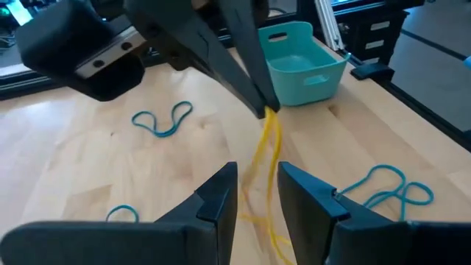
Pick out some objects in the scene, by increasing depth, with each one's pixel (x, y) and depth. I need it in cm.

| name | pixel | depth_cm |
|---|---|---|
| teal string | [399, 192] | 21.7 |
| teal plastic basket | [302, 72] | 28.3 |
| teal string | [174, 128] | 32.6 |
| black drawer cabinet | [373, 39] | 54.6 |

